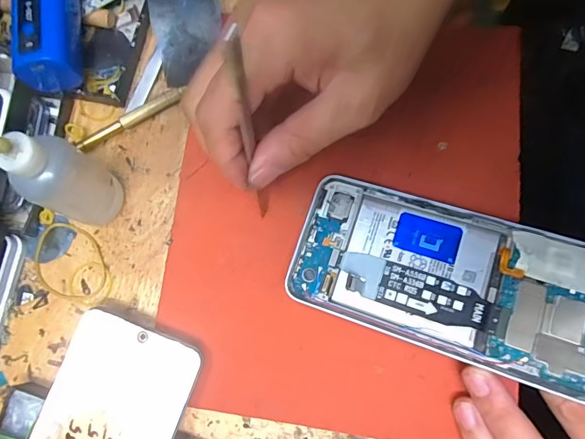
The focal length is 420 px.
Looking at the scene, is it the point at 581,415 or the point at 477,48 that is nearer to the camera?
the point at 581,415

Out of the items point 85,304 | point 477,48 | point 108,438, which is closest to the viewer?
point 108,438

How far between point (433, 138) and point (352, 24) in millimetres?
114

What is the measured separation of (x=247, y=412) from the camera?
235 millimetres

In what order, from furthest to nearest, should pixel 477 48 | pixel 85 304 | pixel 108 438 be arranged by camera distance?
pixel 477 48 → pixel 85 304 → pixel 108 438

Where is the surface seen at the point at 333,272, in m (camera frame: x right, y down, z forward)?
(0.023, 0.030, 0.242)

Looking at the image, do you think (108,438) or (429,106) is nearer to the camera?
(108,438)

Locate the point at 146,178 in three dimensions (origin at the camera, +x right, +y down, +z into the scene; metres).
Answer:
(-0.096, -0.027, 0.270)

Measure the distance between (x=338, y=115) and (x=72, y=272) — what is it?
0.191 meters

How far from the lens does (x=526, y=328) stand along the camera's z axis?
332 millimetres

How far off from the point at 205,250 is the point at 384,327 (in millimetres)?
113

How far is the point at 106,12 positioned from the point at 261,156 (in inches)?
6.84

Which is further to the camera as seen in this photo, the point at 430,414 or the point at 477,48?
the point at 477,48

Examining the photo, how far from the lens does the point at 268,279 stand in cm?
25.3

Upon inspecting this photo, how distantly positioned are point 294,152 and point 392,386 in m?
0.139

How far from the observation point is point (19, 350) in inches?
9.74

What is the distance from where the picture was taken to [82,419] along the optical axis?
0.221 meters

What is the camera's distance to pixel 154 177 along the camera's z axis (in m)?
0.270

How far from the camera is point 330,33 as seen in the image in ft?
0.565

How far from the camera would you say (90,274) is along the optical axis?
258 millimetres

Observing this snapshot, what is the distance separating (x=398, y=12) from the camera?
183 millimetres

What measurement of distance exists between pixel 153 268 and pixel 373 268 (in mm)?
134

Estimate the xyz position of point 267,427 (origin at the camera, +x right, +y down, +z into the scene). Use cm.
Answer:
(-1.4, 11.8, 23.9)
